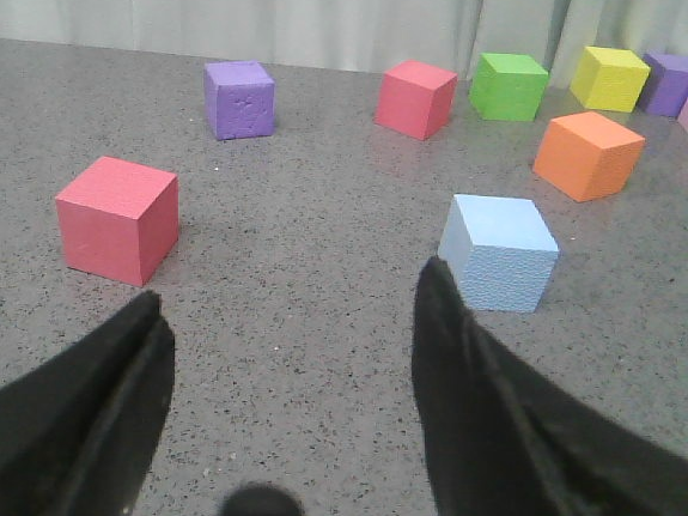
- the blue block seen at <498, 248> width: 8.9 cm
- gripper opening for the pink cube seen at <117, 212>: 9.2 cm
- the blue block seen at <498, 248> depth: 39.4 cm
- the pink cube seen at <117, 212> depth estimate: 38.5 cm
